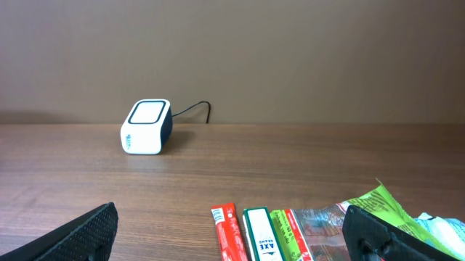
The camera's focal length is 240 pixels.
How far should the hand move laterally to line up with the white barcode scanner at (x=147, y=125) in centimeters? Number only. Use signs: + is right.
-17.6

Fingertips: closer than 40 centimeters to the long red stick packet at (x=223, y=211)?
Yep.

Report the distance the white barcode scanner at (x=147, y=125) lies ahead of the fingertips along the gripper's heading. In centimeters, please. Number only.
38.1

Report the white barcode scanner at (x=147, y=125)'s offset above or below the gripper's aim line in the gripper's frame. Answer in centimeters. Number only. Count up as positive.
-12.6

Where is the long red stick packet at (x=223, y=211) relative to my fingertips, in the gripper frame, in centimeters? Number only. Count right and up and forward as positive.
[-1.1, -17.7, 18.9]

